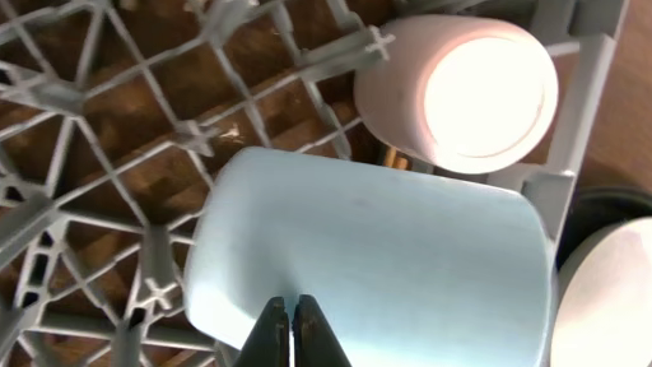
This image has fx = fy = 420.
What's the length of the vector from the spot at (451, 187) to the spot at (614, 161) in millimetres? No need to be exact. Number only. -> 319
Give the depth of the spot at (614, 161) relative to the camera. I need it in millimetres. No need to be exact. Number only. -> 363
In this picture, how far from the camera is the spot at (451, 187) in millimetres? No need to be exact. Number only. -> 120
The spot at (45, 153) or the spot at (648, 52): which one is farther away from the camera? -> spot at (648, 52)
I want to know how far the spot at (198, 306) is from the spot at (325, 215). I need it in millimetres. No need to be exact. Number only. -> 45
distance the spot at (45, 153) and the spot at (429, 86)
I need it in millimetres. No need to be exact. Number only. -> 176
